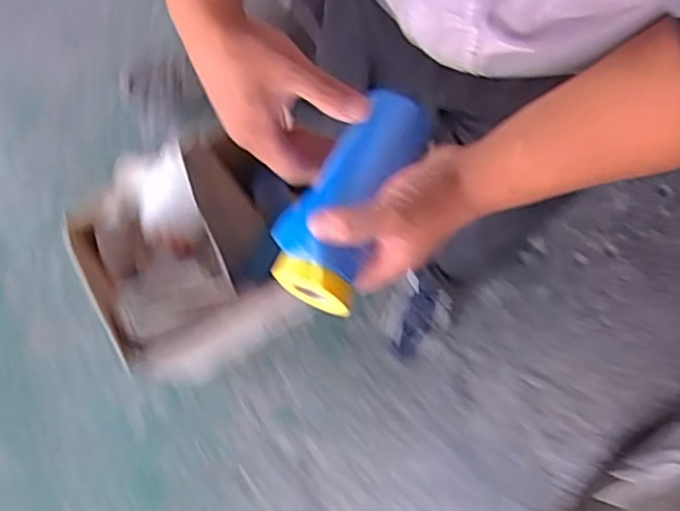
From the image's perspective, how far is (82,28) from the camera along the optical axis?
1.506 metres

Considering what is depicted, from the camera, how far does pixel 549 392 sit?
1.291 m

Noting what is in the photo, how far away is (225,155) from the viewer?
3.941 ft

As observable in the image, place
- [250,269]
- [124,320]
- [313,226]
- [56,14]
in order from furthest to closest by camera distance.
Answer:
[56,14]
[250,269]
[124,320]
[313,226]

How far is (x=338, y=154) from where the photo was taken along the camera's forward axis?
0.498 metres

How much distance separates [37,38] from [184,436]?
3.192 feet

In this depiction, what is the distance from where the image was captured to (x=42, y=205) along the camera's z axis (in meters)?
1.430

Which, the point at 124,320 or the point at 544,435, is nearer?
the point at 124,320

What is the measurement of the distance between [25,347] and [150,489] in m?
0.399

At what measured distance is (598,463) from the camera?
123.7 cm

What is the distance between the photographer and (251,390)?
1314 millimetres

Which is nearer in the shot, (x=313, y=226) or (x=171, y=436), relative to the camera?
(x=313, y=226)

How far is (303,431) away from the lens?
51.13 inches

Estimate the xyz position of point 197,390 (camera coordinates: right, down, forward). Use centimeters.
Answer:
(-28.0, 26.6, 128.9)

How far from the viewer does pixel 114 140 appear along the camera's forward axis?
1445 mm

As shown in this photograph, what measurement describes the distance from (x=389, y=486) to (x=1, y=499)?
786 mm

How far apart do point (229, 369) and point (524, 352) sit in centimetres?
59.2

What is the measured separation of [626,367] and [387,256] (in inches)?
39.25

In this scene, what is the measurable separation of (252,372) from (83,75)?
0.776 m

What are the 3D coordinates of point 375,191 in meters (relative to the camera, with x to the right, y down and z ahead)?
(0.026, -0.046, 0.473)

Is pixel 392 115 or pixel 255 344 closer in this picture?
pixel 392 115

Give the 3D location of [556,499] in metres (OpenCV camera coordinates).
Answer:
(0.407, 0.457, 1.233)

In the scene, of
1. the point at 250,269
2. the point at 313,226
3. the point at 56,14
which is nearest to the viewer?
the point at 313,226
